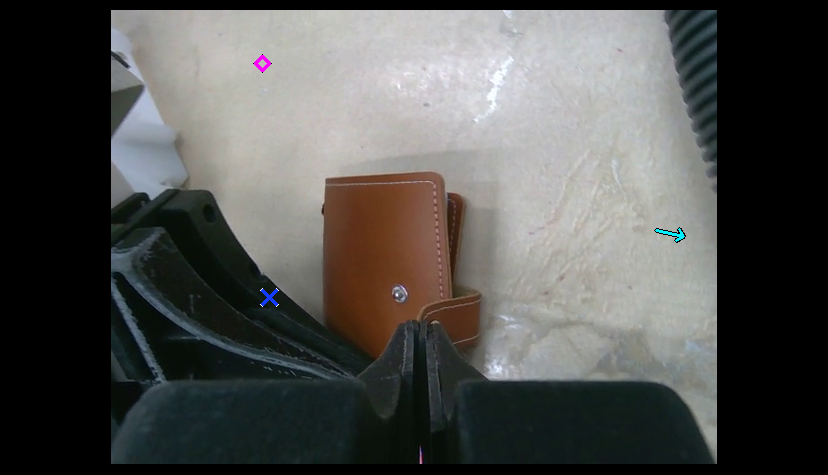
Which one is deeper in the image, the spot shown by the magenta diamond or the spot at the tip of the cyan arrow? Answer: The spot shown by the magenta diamond.
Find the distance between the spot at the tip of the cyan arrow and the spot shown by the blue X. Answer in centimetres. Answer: Approx. 16.7 cm.
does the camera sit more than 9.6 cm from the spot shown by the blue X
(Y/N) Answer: Y.
